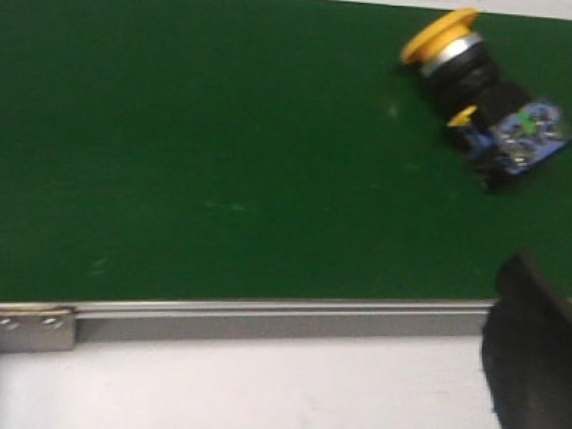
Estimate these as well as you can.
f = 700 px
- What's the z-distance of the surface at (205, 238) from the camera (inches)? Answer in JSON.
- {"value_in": 10.9}
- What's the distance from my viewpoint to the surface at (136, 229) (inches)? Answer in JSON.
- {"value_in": 10.7}
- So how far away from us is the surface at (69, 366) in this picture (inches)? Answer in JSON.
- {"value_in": 12.2}
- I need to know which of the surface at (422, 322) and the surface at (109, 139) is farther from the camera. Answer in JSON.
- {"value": "surface at (422, 322)"}
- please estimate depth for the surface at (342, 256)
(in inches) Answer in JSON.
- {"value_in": 11.4}
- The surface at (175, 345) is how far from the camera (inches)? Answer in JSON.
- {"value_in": 12.8}
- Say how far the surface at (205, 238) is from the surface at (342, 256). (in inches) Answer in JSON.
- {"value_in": 2.2}
